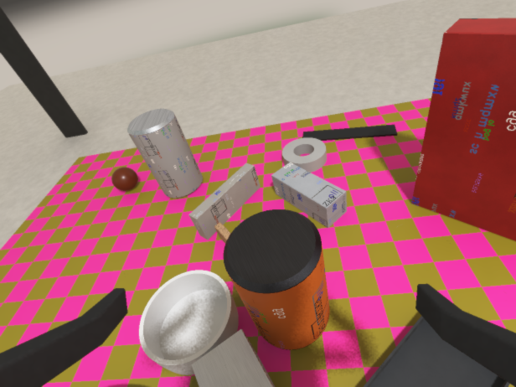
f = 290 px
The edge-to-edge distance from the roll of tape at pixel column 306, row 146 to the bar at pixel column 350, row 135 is 1.6 cm.
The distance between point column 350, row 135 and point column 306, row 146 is 8.1 cm.
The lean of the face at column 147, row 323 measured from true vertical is 3°.
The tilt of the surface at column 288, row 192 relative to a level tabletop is 90°.
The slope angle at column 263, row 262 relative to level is 0°.
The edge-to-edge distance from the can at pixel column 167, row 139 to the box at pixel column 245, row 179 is 7.3 cm.
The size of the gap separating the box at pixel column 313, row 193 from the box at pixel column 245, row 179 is 3.0 cm.
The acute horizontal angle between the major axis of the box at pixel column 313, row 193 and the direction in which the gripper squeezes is 50°.
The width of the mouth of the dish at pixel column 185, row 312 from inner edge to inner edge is 8.0 cm.
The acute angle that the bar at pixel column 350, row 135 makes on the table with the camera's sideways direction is 11°.
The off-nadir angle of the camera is 49°.
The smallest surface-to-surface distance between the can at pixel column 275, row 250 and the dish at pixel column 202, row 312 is 1.4 cm.
